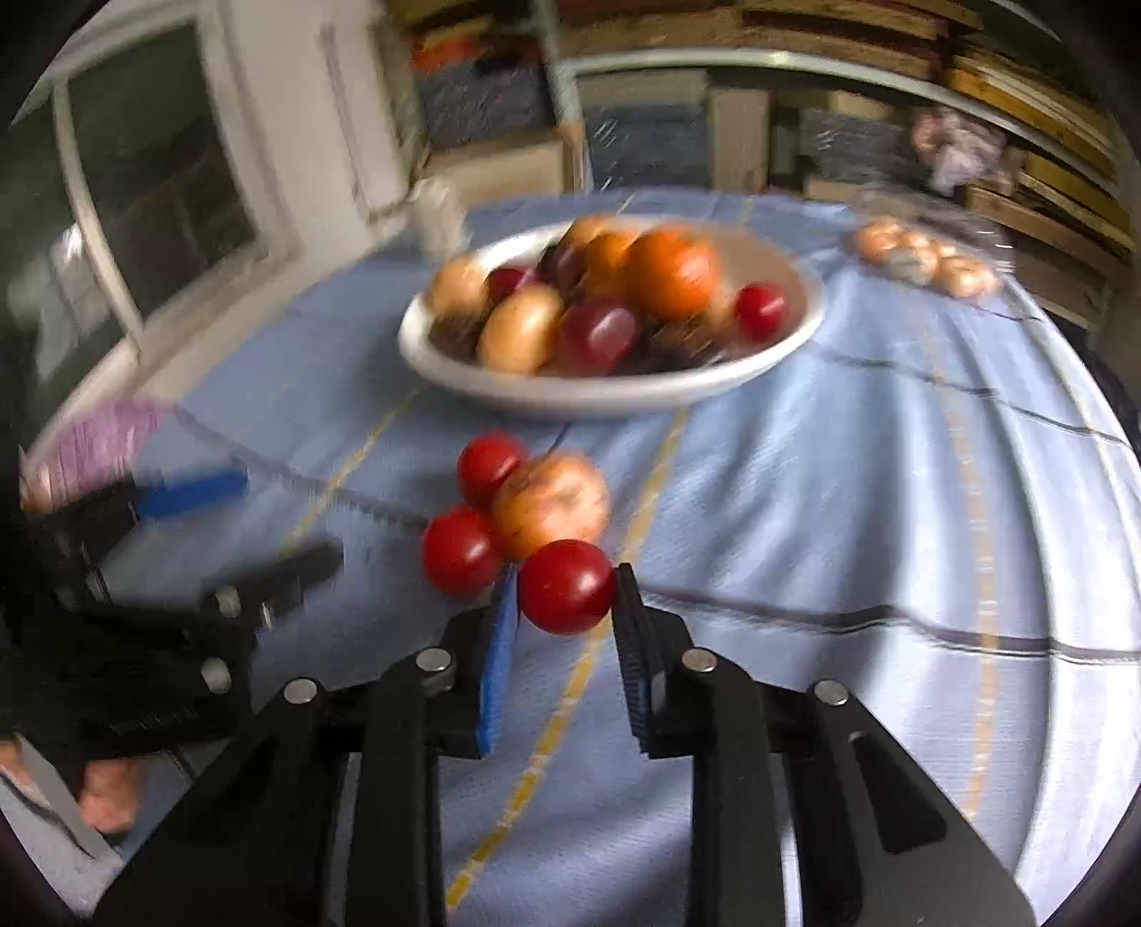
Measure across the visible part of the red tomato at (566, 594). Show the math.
True size ≈ 2.7 cm
Opposite edges: (566, 539), (566, 634)
Size in pixels = 634 - 539 = 95 px
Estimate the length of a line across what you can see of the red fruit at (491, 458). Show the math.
True size ≈ 2.9 cm
Opposite edges: (463, 495), (510, 435)
Size in pixels = sqrt((510 - 463)^2 + (495 - 435)^2) = 76 px
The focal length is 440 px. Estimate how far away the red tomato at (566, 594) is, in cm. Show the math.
Depth = focal length * true size / size in pixels = 440 * 2.7 / 95 = 12.5 cm
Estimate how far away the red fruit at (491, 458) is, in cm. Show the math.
Depth = focal length * true size / size in pixels = 440 * 2.9 / 76 = 16.8 cm
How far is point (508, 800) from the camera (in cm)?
10.2
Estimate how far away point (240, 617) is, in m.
0.091
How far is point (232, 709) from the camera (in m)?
0.068
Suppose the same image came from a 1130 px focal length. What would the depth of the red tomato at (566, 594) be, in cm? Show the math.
Depth = focal length * true size / size in pixels = 1130 * 2.7 / 95 = 32.1 cm
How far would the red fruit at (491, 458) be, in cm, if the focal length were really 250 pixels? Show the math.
Depth = focal length * true size / size in pixels = 250 * 2.9 / 76 = 9.5 cm
